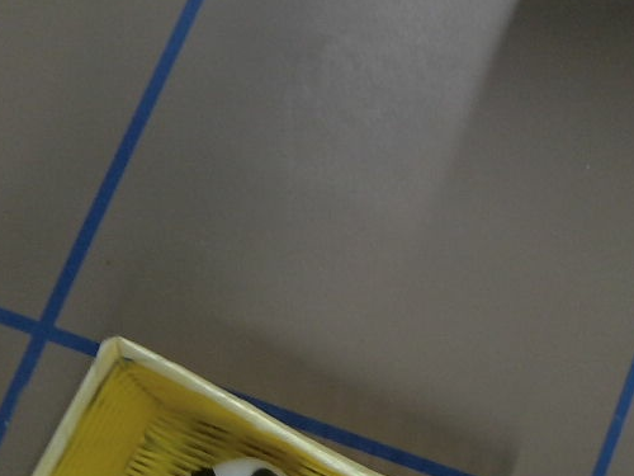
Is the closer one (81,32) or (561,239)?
(81,32)

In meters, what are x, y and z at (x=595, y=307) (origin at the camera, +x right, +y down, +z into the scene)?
(0.206, 0.052, 0.428)

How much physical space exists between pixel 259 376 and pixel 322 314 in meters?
0.060

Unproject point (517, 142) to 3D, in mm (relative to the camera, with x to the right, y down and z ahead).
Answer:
(148, -70, 431)

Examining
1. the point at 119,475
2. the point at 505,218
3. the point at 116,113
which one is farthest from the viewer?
the point at 505,218

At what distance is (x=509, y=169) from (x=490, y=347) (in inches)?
5.13

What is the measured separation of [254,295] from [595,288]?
25.1 centimetres

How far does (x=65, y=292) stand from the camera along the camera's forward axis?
15.22 inches

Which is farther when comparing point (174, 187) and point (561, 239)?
point (561, 239)

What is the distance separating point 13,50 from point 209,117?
0.136m

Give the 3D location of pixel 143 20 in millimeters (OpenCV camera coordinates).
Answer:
(-119, -149, 406)

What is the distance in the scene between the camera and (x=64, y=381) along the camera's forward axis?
382 mm

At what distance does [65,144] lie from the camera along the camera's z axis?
0.394m

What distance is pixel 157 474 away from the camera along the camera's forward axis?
378 millimetres

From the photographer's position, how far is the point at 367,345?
40.7 centimetres

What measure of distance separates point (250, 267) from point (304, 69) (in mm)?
145

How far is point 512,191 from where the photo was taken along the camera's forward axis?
1.404ft

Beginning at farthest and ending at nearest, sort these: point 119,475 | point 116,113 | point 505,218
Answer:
point 505,218 > point 116,113 > point 119,475

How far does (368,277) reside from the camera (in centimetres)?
41.1

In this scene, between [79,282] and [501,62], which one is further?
[501,62]

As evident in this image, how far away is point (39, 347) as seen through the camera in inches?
15.05

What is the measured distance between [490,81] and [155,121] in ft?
0.795

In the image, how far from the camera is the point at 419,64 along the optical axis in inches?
16.79
